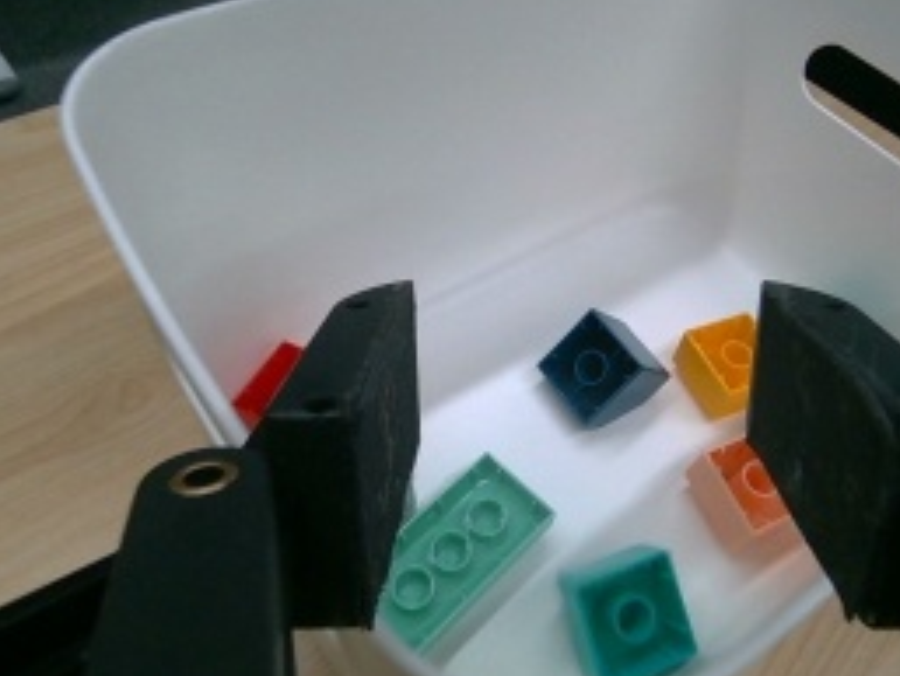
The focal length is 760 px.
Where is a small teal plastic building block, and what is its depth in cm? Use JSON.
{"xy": [621, 590], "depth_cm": 22.0}
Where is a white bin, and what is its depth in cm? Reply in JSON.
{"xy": [502, 117], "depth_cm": 27.5}
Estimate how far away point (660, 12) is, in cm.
29.0
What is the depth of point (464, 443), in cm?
27.7
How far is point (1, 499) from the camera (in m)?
0.248
